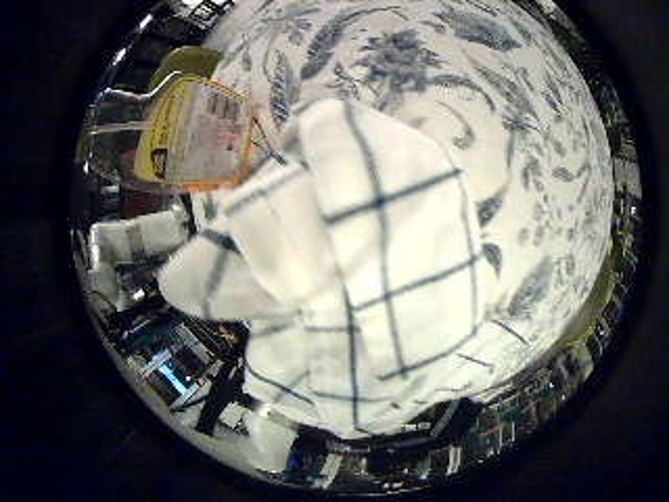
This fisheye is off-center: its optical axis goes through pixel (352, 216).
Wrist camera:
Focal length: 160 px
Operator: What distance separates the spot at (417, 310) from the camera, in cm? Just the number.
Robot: 7.8
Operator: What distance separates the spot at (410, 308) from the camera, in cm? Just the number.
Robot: 7.9
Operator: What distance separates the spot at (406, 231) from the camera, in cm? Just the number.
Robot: 7.0
